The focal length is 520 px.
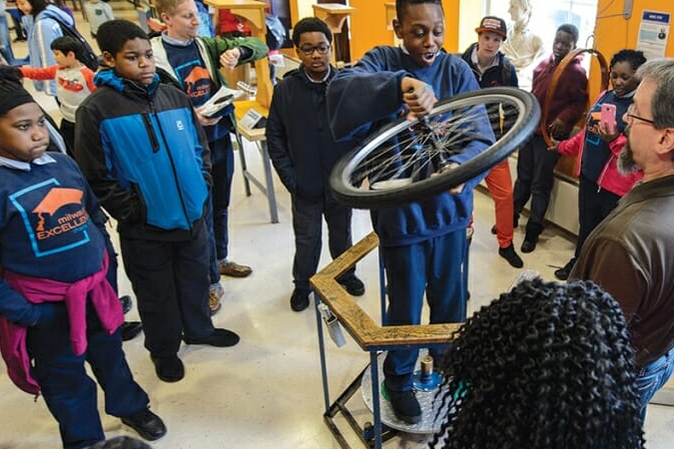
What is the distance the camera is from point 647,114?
1.18 m

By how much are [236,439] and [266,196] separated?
285cm

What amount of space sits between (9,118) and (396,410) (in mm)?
1776

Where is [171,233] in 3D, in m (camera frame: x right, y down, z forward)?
(-0.73, 0.05, 2.42)

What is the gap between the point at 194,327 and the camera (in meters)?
2.81

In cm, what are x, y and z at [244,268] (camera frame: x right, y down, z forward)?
(-62, 31, 363)

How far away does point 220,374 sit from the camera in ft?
9.06

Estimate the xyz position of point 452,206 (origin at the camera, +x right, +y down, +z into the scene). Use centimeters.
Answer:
(43, -7, 186)

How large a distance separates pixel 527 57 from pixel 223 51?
2.33 meters

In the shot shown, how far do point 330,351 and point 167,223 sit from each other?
1.12 meters

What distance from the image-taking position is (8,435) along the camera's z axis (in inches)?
98.2

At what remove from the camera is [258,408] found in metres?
2.52

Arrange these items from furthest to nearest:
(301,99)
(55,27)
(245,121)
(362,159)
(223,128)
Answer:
(55,27), (245,121), (223,128), (301,99), (362,159)

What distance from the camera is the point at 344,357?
2801mm

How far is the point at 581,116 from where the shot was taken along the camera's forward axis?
3456mm

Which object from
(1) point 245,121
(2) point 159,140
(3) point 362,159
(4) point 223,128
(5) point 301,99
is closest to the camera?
(3) point 362,159

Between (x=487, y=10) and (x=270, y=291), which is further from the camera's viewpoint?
(x=487, y=10)

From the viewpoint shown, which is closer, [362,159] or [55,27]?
[362,159]

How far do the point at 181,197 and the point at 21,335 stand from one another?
785 mm

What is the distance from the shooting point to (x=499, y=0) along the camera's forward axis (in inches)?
175

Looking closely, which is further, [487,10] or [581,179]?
[487,10]

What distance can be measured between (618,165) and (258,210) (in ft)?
11.6

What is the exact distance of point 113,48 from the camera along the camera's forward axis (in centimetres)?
223
